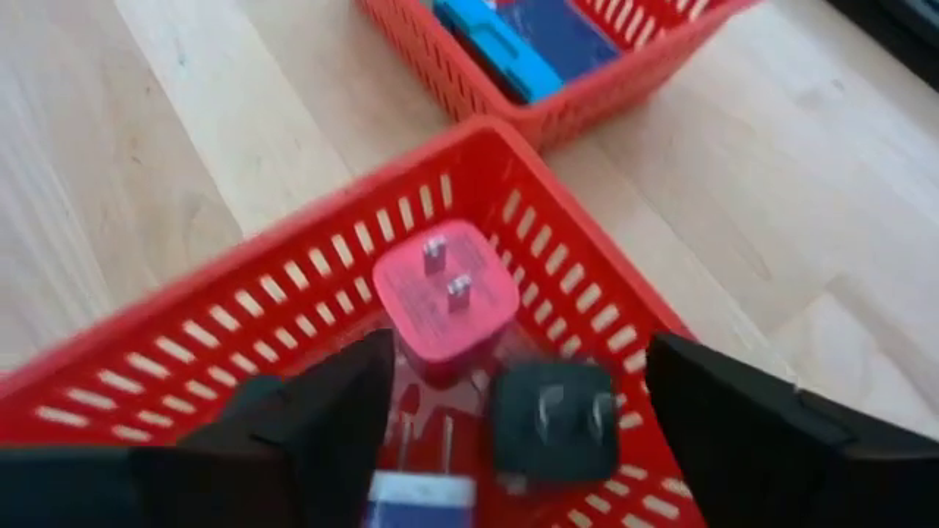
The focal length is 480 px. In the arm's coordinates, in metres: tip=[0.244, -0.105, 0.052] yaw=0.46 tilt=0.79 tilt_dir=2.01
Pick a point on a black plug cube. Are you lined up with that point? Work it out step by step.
Black plug cube: at (555, 418)
Where the gripper would land if it went straight down: (511, 363)
Gap right in the image ~ 0.011 m
Gap up in the image ~ -0.014 m
Image right, in the arm's axes = (cos(yaw), sin(yaw)) = (cos(0.46), sin(0.46)) = (0.896, 0.444)
Image up, in the arm's axes = (-sin(yaw), cos(yaw)) = (-0.444, 0.896)
Move = gap right * image right + gap up * image up = 0.011 * (0.896, 0.444) + (-0.014) * (-0.444, 0.896) = (0.016, -0.008) m
Goal = tip + move = (0.244, -0.105) + (0.016, -0.008) = (0.260, -0.113) m
Length of the move = sqrt(0.016**2 + (-0.008)**2) = 0.018 m
Lined up (within 0.02 m)? 0.018 < 0.02, so yes
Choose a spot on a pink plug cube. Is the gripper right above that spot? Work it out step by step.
Pink plug cube: at (445, 299)
Where the gripper would land if it went straight down: (511, 363)
Gap right in the image ~ -0.018 m
Gap up in the image ~ 0.016 m
Image right, in the arm's axes = (cos(yaw), sin(yaw)) = (cos(0.46), sin(0.46)) = (0.896, 0.444)
Image up, in the arm's axes = (-sin(yaw), cos(yaw)) = (-0.444, 0.896)
Move = gap right * image right + gap up * image up = -0.018 * (0.896, 0.444) + 0.016 * (-0.444, 0.896) = (-0.023, 0.006) m
Goal = tip + move = (0.244, -0.105) + (-0.023, 0.006) = (0.221, -0.099) m
Length of the move = sqrt((-0.023)**2 + 0.006**2) = 0.024 m
Lined up (within 0.02 m)? 0.024 >= 0.02, so no
